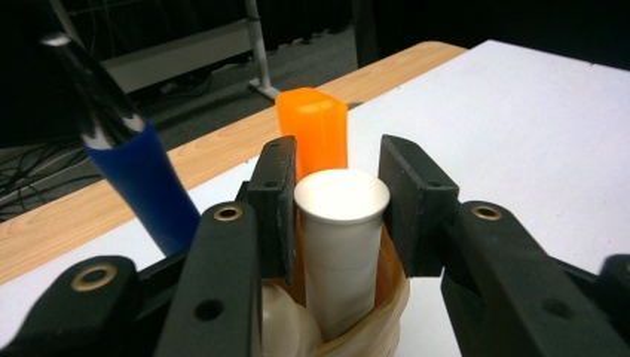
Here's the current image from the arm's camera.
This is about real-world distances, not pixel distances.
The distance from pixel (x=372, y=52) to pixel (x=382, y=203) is 54.9 inches.
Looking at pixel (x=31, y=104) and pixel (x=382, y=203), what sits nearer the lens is pixel (x=382, y=203).
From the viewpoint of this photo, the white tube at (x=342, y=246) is 3.2 inches away.
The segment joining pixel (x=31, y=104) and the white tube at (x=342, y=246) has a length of 66.0 inches.
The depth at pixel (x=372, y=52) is 53.2 inches.
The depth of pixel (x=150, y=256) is 8.5 inches.
